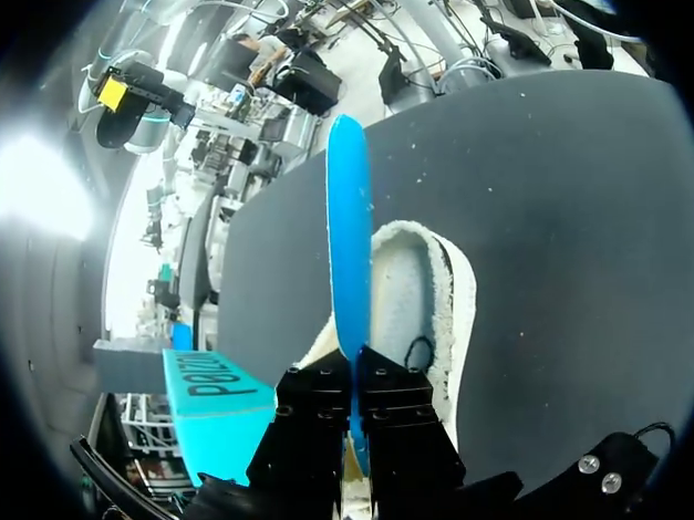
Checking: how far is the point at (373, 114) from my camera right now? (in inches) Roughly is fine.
~55 inches
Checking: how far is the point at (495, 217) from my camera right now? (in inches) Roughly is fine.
~6 inches
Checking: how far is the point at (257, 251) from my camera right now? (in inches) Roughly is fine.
~16 inches
